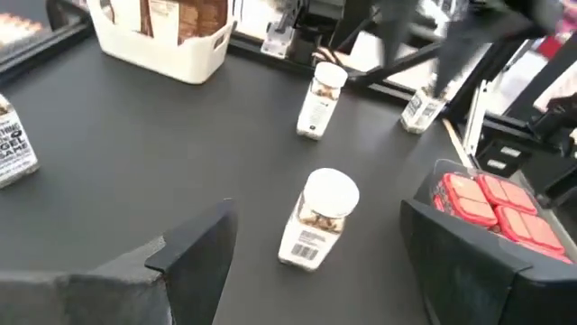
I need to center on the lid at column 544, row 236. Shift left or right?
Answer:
Right, I think.
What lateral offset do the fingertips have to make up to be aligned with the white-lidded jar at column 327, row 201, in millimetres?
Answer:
Just about 19 millimetres right.
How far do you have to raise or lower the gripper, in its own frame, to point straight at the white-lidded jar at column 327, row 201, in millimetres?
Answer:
Move the gripper 52 millimetres down.
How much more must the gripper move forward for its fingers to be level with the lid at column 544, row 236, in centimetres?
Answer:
17.0 centimetres.
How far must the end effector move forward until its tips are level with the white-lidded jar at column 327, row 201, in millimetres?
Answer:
116 millimetres ahead.
